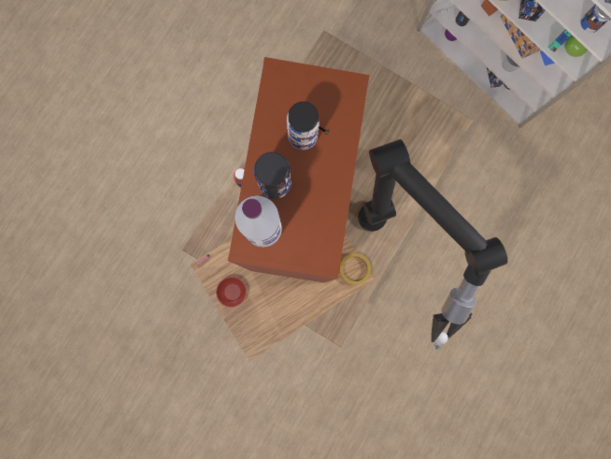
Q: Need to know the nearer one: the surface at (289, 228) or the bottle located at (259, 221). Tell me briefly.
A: Going with the bottle located at (259, 221).
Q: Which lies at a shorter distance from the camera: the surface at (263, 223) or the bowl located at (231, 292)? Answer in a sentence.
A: The surface at (263, 223) is nearer the lens.
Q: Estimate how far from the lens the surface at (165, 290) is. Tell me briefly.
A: About 8.1 ft from the camera.
